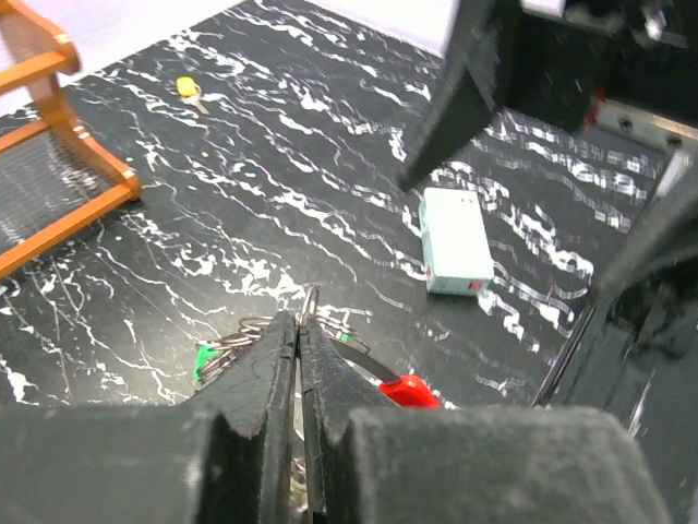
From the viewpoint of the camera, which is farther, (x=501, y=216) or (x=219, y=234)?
(x=501, y=216)

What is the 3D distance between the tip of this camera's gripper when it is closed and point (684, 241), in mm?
138

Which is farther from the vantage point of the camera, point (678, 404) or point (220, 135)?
point (220, 135)

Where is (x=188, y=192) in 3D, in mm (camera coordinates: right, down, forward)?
(-184, -79, 524)

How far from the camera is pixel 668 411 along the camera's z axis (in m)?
0.426

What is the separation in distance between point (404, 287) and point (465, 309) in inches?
2.42

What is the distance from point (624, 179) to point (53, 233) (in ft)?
2.161

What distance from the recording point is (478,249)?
18.62 inches

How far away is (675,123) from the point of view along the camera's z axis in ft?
0.675

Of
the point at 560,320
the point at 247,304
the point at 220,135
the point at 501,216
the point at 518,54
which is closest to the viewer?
the point at 518,54

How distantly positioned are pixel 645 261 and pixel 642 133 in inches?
3.10

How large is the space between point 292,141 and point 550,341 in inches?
14.64

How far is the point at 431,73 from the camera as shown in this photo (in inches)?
28.57

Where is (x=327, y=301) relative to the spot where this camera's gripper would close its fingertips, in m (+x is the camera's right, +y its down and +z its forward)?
(-0.005, 0.019, 0.307)

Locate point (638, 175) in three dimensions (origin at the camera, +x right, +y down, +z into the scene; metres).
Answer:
(0.361, -0.109, 0.624)

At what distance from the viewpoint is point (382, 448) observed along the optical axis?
0.107 ft

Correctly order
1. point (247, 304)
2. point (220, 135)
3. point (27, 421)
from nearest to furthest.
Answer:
1. point (27, 421)
2. point (247, 304)
3. point (220, 135)

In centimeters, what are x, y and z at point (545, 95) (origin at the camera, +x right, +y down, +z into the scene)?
(9.0, -7.6, 22.5)

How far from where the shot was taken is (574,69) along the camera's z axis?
209mm

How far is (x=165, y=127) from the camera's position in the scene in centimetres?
59.2

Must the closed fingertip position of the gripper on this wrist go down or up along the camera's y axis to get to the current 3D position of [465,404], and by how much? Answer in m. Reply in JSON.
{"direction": "down", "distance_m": 0.101}

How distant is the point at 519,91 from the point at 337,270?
27.8cm

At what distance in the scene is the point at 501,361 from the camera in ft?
1.433

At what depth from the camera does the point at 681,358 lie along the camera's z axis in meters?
0.461

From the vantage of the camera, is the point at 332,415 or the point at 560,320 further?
the point at 560,320

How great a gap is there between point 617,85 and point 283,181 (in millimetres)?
387

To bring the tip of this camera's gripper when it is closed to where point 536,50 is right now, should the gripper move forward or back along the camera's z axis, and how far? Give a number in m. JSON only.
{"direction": "forward", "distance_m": 0.067}
